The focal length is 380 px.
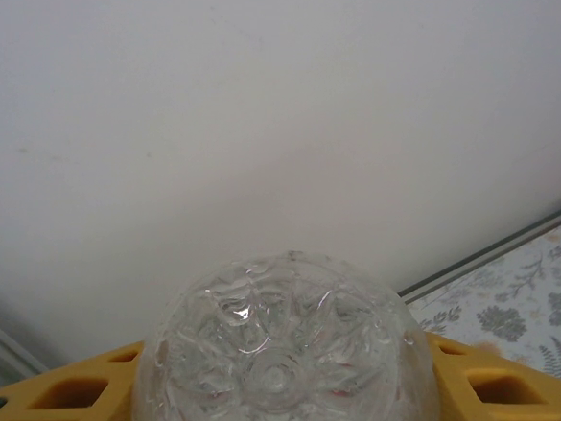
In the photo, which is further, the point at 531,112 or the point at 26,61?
the point at 531,112

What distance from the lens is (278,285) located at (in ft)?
0.296

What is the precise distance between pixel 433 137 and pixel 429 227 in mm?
158

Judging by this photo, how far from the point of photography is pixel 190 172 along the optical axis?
1.522ft

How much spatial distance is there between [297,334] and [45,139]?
1.383 feet

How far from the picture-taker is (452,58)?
0.497m

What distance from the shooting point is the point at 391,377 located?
0.076 meters

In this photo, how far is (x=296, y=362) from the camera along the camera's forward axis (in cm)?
8.0

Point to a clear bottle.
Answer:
(285,345)

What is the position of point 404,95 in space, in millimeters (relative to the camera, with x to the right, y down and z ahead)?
(163, -152, 501)

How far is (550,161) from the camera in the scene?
645 millimetres

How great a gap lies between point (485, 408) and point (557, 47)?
65.6 cm

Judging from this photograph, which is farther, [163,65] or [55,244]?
[55,244]

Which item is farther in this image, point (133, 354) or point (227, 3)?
point (227, 3)

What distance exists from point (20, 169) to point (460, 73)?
1.823 ft

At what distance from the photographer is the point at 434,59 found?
0.490m

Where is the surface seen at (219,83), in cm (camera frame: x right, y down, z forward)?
(-6.9, -14.3, 42.8)

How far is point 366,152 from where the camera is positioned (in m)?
0.524
